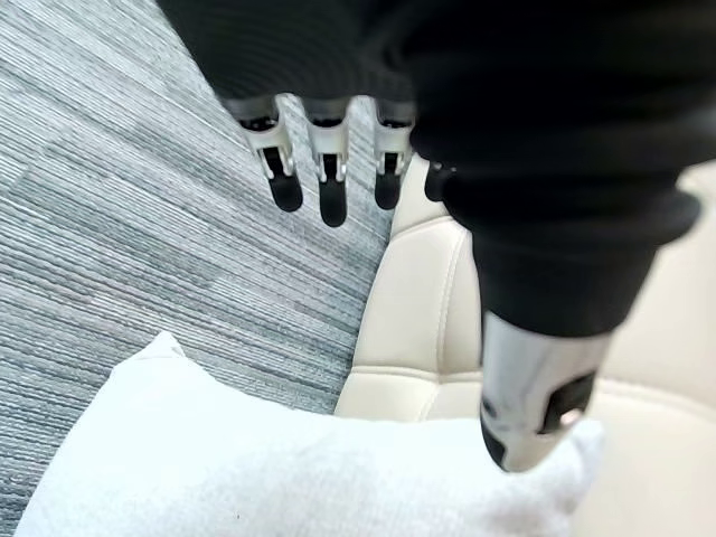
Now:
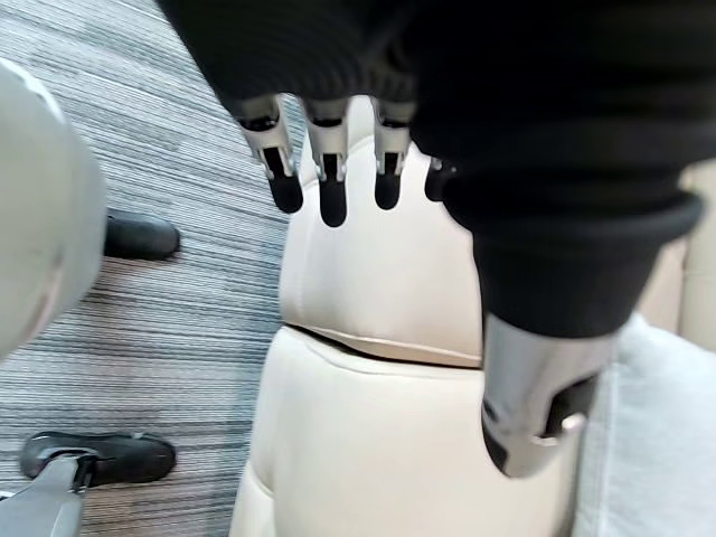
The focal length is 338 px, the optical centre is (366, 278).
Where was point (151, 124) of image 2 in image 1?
[186, 258]
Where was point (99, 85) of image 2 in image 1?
[130, 200]
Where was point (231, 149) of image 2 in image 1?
[279, 297]
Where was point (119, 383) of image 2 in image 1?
out of view
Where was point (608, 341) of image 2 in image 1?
on the gripper
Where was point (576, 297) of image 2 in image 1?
on the gripper
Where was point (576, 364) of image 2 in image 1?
on the gripper
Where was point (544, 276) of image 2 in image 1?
on the gripper
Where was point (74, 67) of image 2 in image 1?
[102, 172]
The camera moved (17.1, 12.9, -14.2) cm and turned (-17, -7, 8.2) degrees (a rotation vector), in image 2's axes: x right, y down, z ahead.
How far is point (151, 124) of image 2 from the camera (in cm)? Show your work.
Match in image 1: (186, 258)
Lens distortion: small
With the camera's turn undone = (186, 258) rotated by (17, 7, -8.2) degrees = (220, 181)
Disparity in x = 220 - 151 = 69 px
Pixels from centre = 220 - 366 = -146 px
Depth = (focal length * move right - pixels from centre * move ahead) / disparity = (338 * 17.1 - (-146) * (-14.2)) / 69 = (5779.8 - 2073.2) / 69 = 3706.6 / 69 = 53.7 cm
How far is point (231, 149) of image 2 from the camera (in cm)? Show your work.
Match in image 1: (279, 297)
Lens distortion: small
With the camera's turn undone = (279, 297) rotated by (17, 7, -8.2) degrees = (317, 206)
Disparity in x = 317 - 231 = 86 px
Pixels from centre = 317 - 366 = -49 px
Depth = (focal length * move right - pixels from centre * move ahead) / disparity = (338 * 17.1 - (-49) * (-14.2)) / 86 = (5779.8 - 695.8) / 86 = 5084 / 86 = 59.1 cm
